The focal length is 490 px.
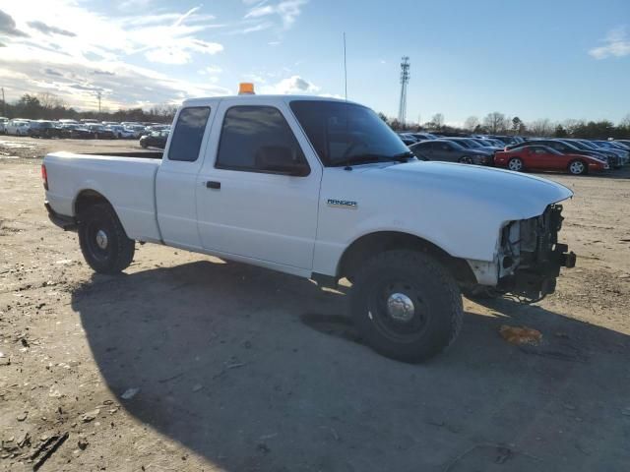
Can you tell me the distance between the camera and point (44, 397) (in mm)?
3287

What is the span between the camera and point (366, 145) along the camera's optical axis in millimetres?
4414

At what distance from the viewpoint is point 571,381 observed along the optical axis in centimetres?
364

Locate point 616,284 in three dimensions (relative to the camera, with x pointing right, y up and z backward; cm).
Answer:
(361, -58, -589)

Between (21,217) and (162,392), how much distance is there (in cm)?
735

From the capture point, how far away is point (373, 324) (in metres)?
3.90

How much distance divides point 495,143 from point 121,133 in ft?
128

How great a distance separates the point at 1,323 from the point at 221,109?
9.21ft

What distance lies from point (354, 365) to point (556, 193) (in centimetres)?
209

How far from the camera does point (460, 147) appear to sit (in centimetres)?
2330

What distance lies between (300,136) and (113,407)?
97.3 inches

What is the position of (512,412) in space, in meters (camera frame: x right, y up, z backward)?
(1.29, -1.15, -3.21)

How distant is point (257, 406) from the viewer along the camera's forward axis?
3.22 meters

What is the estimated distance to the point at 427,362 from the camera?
3838 mm

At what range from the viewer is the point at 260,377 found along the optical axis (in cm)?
360

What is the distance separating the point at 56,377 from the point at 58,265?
310cm

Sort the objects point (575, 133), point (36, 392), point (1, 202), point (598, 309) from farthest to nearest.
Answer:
point (575, 133)
point (1, 202)
point (598, 309)
point (36, 392)

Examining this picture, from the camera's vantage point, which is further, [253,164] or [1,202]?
[1,202]

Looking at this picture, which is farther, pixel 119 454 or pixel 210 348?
pixel 210 348

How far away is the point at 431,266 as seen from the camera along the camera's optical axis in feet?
11.8

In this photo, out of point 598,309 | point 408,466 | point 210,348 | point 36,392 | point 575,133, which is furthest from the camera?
point 575,133

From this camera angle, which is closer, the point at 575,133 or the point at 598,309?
the point at 598,309

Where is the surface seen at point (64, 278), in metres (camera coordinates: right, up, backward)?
(-2.94, -0.50, -5.77)
